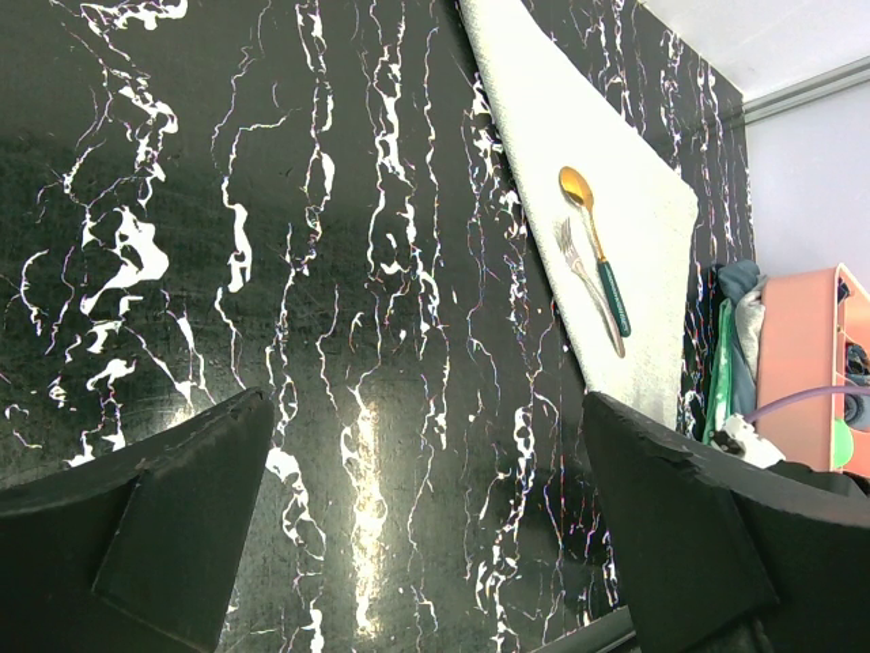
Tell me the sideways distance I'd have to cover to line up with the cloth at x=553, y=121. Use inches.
I'd say 4.4 in to the right.
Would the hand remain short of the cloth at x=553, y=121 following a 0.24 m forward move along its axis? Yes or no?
Yes.
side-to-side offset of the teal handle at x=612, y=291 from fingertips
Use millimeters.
Best guess: 179 mm to the right.
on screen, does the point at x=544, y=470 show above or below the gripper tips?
The point at x=544, y=470 appears below the gripper tips in the photo.
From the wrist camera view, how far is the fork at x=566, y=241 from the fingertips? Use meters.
Approximately 0.395 m.
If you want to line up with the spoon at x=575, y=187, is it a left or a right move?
Right, that's it.
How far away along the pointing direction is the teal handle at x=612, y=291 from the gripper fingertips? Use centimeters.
The teal handle at x=612, y=291 is 30.1 cm ahead.
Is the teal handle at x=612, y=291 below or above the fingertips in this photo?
The teal handle at x=612, y=291 appears above the fingertips in the photo.
